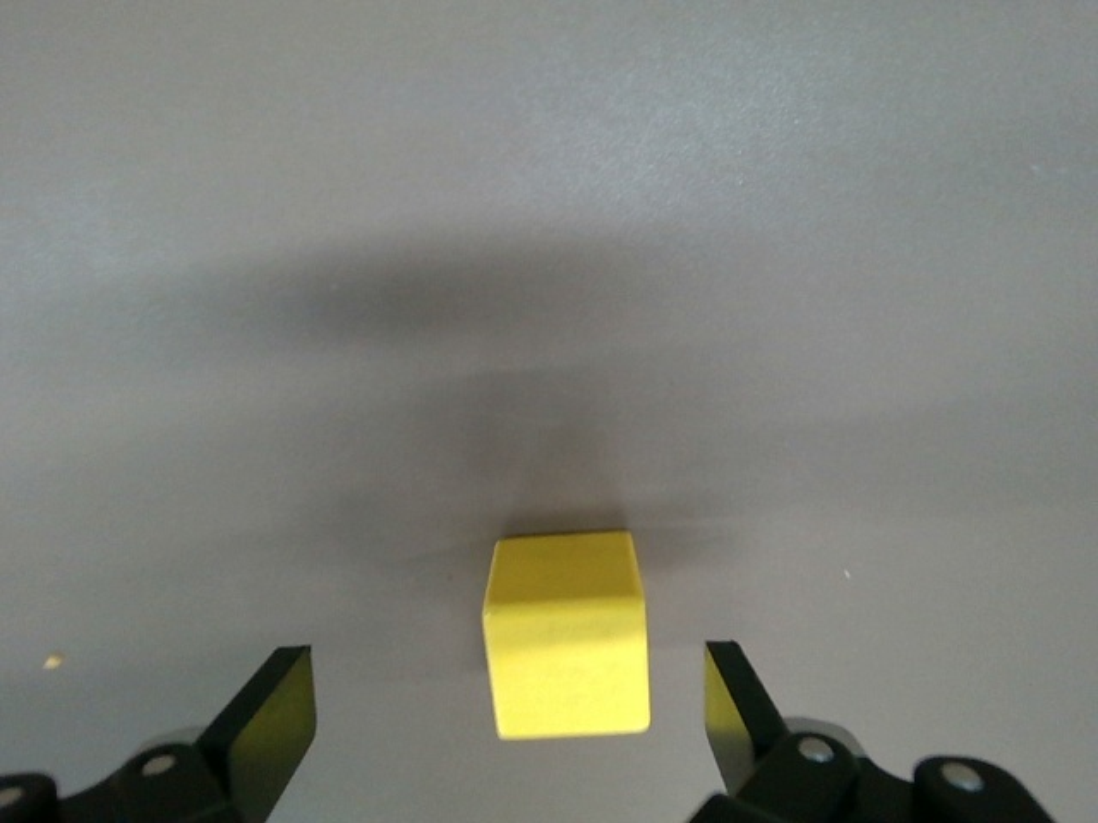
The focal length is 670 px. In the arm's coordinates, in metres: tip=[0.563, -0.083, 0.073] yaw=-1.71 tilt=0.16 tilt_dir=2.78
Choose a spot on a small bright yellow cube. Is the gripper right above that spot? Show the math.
Small bright yellow cube: at (567, 633)
Going straight down, the gripper lands at: (528, 520)
Gap right in the image ≈ 0.014 m
Gap up in the image ≈ -0.016 m
Image right, in the arm's axes = (cos(yaw), sin(yaw)) = (cos(-1.71), sin(-1.71)) = (-0.139, -0.990)
Image up, in the arm's axes = (-sin(yaw), cos(yaw)) = (0.990, -0.139)
Move = gap right × image right + gap up × image up = 0.014 × (-0.139, -0.990) + (-0.016) × (0.990, -0.139) = (-0.018, -0.012) m
Goal = tip + move = (0.563, -0.083) + (-0.018, -0.012) = (0.545, -0.095) m
Distance to move = √((-0.018)² + (-0.012)²) = 0.022 m
Lined up (within 0.02 m)? 0.022 ≥ 0.02, so no
